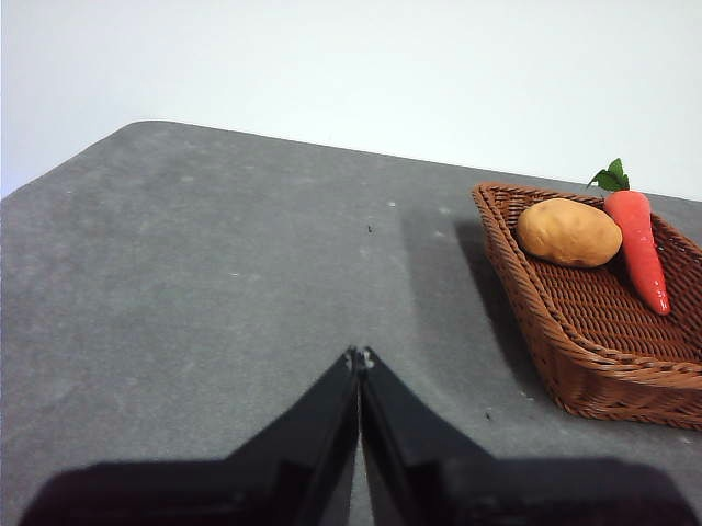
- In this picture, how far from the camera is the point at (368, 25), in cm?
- about 66.6 centimetres
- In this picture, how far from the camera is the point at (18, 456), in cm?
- about 23.6 centimetres
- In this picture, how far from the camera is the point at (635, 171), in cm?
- about 78.6 centimetres
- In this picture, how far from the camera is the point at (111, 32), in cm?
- about 65.7 centimetres
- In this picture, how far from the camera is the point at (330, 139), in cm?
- about 74.1 centimetres
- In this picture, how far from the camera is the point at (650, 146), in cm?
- about 76.5 centimetres
